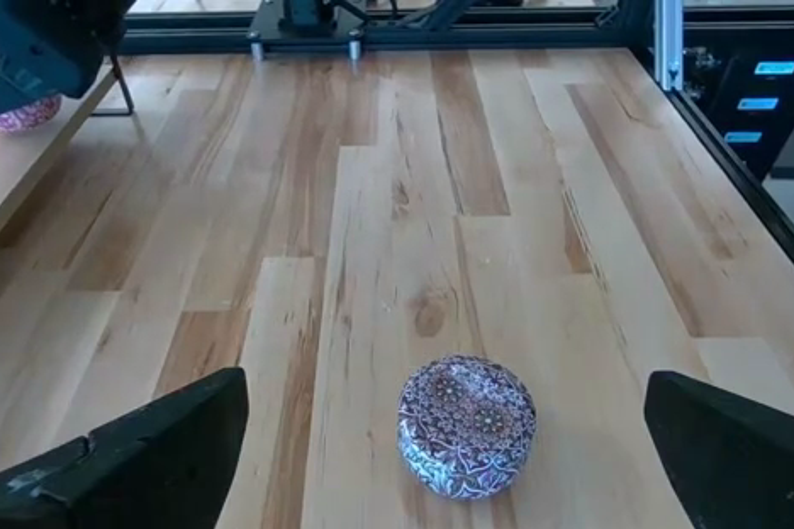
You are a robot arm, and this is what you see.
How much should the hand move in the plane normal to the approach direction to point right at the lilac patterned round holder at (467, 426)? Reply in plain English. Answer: Shift 2.0 cm to the right and 7.4 cm down.
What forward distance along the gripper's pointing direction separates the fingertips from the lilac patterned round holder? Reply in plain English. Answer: Looks like 11.3 cm.
